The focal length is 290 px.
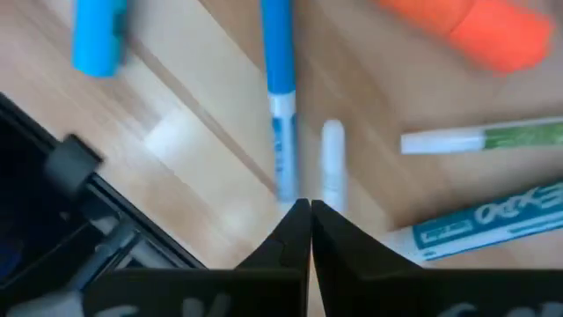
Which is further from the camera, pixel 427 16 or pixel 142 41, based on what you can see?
pixel 142 41

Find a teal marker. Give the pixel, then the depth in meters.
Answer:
[479,231], 0.121 meters

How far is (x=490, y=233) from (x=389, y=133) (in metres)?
0.059

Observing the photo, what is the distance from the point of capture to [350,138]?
0.430 ft

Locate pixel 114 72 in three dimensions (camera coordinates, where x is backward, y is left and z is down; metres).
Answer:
(-0.139, 0.083, -0.043)

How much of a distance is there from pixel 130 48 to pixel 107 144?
0.227 ft

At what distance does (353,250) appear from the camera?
6.7cm

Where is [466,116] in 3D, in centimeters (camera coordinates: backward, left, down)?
(-11.2, -7.3, -1.7)

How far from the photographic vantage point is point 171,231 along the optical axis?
205mm

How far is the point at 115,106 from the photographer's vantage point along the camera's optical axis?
0.520 ft

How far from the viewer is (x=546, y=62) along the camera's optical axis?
9.7 cm

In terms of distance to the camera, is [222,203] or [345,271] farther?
[222,203]

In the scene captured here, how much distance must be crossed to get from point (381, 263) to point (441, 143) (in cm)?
7.3

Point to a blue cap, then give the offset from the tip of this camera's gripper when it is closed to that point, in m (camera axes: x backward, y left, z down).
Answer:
(279, 53), offset (-0.001, 0.012, -0.060)

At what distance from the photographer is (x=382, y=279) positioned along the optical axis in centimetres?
4.6

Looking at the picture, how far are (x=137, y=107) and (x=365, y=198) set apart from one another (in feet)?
0.429

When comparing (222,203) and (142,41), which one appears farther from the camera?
(222,203)

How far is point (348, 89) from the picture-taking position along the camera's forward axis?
0.392ft

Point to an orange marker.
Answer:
(493, 33)

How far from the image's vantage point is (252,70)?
126 millimetres
